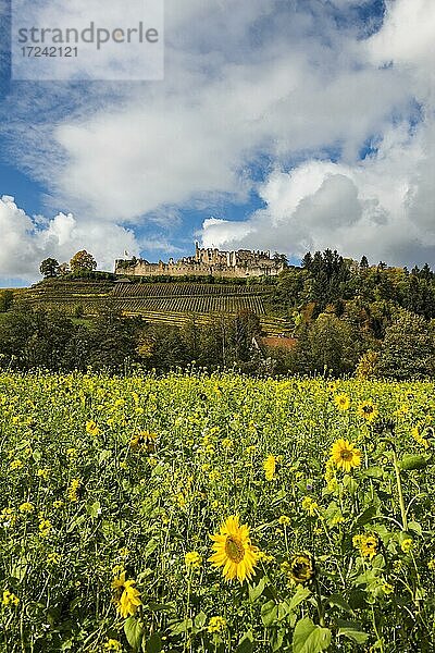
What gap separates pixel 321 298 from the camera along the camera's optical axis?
235 ft

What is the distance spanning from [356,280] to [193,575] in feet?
254

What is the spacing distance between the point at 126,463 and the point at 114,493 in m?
0.24

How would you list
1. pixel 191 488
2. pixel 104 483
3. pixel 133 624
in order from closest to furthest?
pixel 133 624, pixel 191 488, pixel 104 483

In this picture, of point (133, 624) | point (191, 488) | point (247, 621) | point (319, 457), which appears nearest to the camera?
point (133, 624)

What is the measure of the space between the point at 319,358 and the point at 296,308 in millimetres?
32066

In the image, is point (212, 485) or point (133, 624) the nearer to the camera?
point (133, 624)

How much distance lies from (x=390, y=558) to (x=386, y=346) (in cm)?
3952

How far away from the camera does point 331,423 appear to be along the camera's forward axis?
630cm

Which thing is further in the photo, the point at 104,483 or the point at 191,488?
the point at 104,483

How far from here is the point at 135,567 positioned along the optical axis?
2.72 m

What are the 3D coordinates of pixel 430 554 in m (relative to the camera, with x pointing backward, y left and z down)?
(-2.91, -1.16, 1.24)

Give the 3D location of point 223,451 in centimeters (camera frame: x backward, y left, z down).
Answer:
(-433, -5, 101)

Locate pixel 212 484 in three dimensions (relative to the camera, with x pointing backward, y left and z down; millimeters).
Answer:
(-3576, 33, 1059)

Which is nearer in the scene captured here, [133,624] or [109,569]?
[133,624]

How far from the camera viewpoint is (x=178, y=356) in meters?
35.2

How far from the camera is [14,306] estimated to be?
38500 mm

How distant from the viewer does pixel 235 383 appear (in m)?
10.4

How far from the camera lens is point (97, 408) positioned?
258 inches

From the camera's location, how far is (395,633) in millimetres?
2242

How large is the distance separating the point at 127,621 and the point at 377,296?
7429cm

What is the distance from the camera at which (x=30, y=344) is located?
2928 centimetres

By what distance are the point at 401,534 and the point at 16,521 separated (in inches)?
85.4
